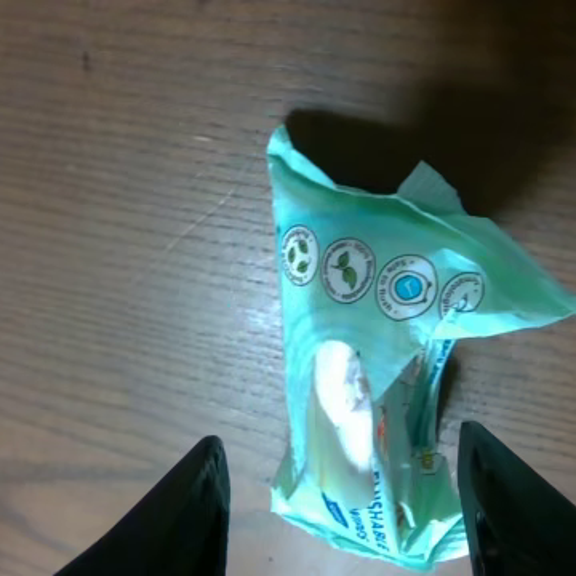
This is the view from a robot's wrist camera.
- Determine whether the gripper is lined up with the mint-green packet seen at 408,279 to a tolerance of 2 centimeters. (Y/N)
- N
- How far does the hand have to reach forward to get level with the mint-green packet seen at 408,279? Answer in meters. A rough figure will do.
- around 0.03 meters
